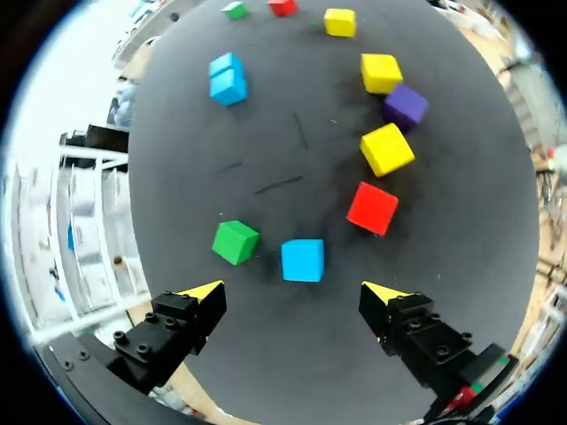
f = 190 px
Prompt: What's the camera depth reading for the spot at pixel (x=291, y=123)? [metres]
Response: About 0.167 m.

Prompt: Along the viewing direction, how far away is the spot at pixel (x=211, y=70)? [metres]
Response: About 0.160 m.

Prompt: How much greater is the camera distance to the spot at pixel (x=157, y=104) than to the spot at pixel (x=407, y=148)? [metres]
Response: About 0.124 m.

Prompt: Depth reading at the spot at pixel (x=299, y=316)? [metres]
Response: About 0.175 m.

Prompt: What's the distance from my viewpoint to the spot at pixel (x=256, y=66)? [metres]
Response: About 0.174 m.

